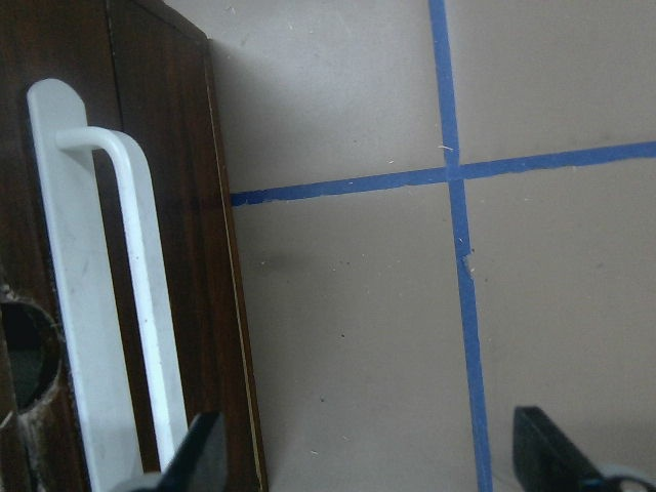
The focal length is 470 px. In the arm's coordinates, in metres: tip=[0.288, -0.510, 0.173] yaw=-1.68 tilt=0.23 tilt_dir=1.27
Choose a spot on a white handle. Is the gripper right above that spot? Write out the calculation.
White handle: pixel (65, 140)
Spot straight below the gripper: (404, 317)
Gap right in the image ≈ -0.120 m
Gap up in the image ≈ 0.100 m
Image right, in the arm's axes = (cos(yaw), sin(yaw)) = (cos(-1.68), sin(-1.68)) = (-0.109, -0.994)
Image up, in the arm's axes = (-sin(yaw), cos(yaw)) = (0.994, -0.109)
Move = gap right * image right + gap up * image up = -0.120 * (-0.109, -0.994) + 0.100 * (0.994, -0.109) = (0.112, 0.108) m
Goal = tip + move = (0.288, -0.510) + (0.112, 0.108) = (0.400, -0.402) m
Length of the move = sqrt(0.112^2 + 0.108^2) = 0.156 m
Lined up (within 0.02 m)? 0.156 >= 0.02, so no
